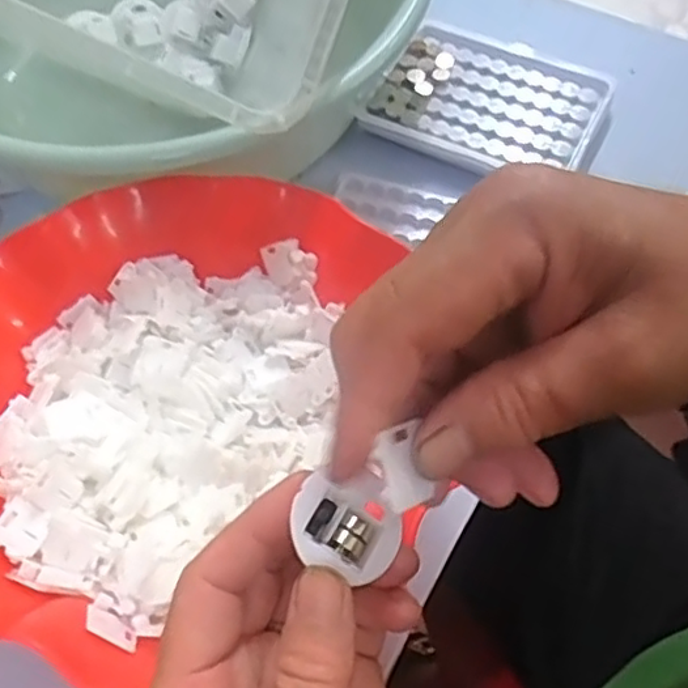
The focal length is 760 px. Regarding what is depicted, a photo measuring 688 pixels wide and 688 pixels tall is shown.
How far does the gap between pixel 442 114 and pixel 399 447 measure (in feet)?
1.041

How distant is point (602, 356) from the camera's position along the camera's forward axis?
0.171 metres

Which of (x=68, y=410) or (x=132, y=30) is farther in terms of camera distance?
(x=132, y=30)

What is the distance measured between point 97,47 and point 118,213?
80 mm

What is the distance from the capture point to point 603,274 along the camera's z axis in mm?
171

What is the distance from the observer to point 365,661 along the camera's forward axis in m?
0.233

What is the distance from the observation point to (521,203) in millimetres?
170

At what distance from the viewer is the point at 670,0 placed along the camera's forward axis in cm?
61.8

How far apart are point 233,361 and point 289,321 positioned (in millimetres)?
33

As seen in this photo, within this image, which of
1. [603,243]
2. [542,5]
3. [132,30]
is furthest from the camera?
[542,5]

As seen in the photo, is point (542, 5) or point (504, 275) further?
point (542, 5)

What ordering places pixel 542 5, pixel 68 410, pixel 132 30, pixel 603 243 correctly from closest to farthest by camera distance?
pixel 603 243 → pixel 68 410 → pixel 132 30 → pixel 542 5

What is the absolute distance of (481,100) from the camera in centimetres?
46.2

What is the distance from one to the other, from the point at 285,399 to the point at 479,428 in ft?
0.572

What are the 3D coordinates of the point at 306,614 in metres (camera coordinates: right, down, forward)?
(-0.010, 0.070, 0.194)

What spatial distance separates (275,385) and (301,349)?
0.021 meters

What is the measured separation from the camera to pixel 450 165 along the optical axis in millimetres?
452

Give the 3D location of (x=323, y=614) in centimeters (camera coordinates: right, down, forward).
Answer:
(-0.5, 7.0, 19.4)

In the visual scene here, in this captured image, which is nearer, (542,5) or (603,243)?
(603,243)

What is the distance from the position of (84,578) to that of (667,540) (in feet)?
0.944

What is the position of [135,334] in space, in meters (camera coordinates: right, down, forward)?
(-0.094, -0.004, 0.346)

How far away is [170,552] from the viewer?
29.4cm

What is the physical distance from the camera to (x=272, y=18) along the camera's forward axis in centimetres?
43.7
